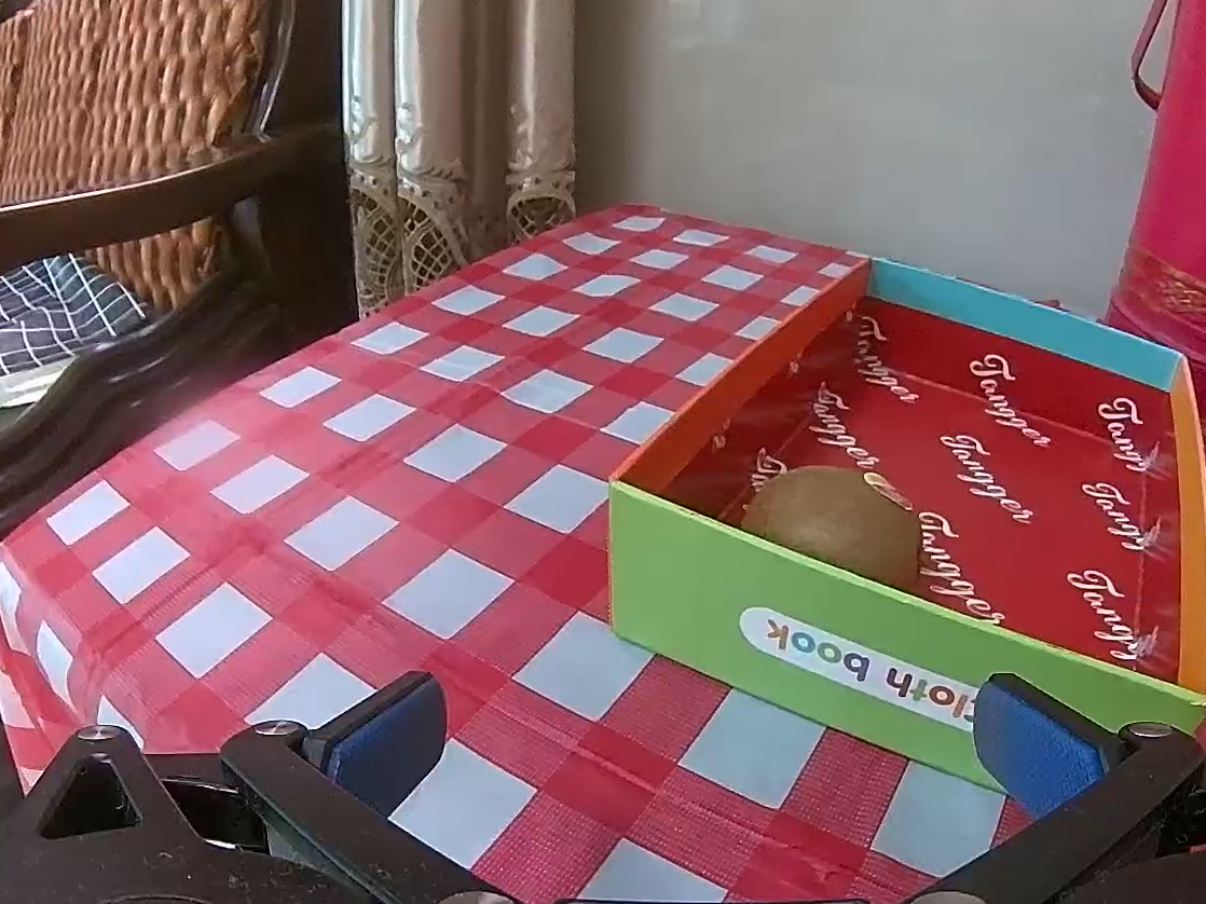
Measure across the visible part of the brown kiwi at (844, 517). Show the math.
Physical size ≈ 5.1 cm
Opposite edges: (762, 487), (920, 546)
Apparent size = √((920 - 762)² + (546 - 487)²) = 169 px
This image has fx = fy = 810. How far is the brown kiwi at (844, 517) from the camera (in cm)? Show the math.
Depth = focal length × physical size / apparent size = 810 × 5.1 / 169 = 24.4 cm
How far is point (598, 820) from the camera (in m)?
0.189
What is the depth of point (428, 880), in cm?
6.4
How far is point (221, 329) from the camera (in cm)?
64.2
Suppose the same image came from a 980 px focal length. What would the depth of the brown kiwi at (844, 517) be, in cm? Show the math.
Depth = focal length × physical size / apparent size = 980 × 5.1 / 169 = 29.6 cm
